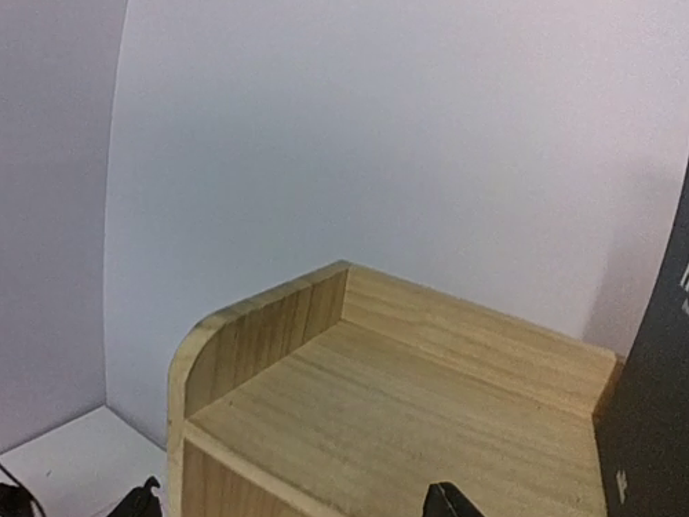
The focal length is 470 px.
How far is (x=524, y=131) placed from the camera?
1.479 ft

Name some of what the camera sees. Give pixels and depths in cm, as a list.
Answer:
- shelf [416,408]: 30.2 cm

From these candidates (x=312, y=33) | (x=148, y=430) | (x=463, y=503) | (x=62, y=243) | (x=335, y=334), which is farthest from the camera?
(x=148, y=430)

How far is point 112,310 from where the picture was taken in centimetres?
77.2

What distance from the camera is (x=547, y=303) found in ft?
1.553

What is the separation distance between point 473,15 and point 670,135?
0.774 ft

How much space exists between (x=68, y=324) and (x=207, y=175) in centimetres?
37.4

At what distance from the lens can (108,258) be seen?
750 millimetres

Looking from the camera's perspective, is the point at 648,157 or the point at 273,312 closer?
the point at 273,312

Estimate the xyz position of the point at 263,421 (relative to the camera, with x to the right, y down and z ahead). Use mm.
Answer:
(-46, 95, 262)

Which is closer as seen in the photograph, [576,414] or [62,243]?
[576,414]

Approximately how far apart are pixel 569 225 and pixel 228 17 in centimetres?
49.0

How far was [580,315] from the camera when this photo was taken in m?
0.460

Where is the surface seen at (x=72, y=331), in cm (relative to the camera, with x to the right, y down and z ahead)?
(-47.3, 12.7, 72.5)

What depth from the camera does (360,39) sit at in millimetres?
501

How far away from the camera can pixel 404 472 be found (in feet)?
0.793

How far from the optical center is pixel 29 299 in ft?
2.050

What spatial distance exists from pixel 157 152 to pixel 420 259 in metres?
0.416
